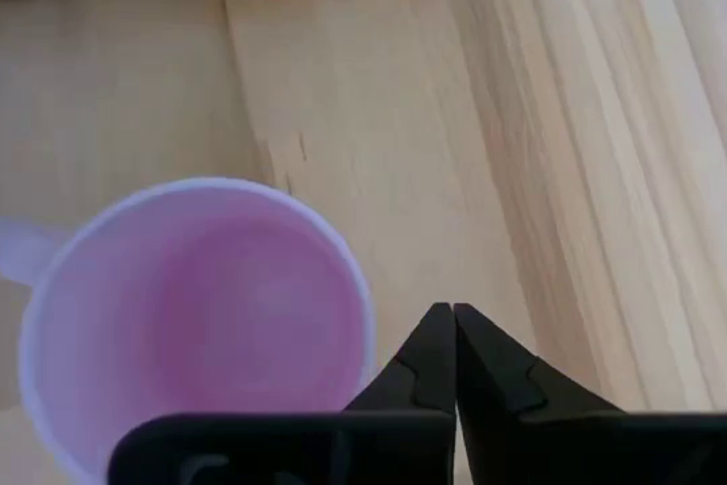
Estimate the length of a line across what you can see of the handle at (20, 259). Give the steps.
True size ~ 2.5 cm
Edges: (16, 280), (29, 223)
Apparent size = sqrt((29 - 16)**2 + (280 - 223)**2) = 58 px
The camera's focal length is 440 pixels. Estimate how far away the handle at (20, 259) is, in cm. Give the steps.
Distance from the camera = focal length * true size / apparent size = 440 * 2.5 / 58 = 19.0 cm
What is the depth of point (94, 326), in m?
0.13
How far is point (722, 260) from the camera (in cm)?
24.7
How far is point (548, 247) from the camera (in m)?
0.23
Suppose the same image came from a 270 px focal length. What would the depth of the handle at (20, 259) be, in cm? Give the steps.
Distance from the camera = focal length * true size / apparent size = 270 * 2.5 / 58 = 11.6 cm
